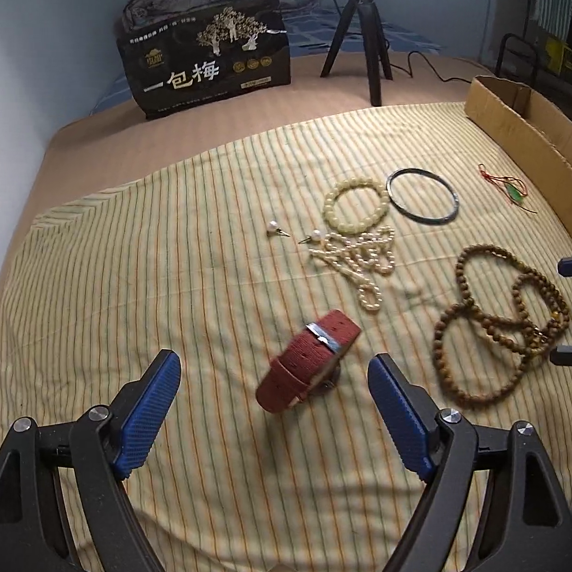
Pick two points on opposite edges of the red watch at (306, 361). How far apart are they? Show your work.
Real size ≈ 6.2 cm
Edge pixels: (263, 408), (348, 317)
Size in pixels = sqrt((348 - 263)^2 + (408 - 317)^2) = 125 px
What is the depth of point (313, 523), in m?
0.122
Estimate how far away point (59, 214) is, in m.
0.277
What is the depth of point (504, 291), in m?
0.171
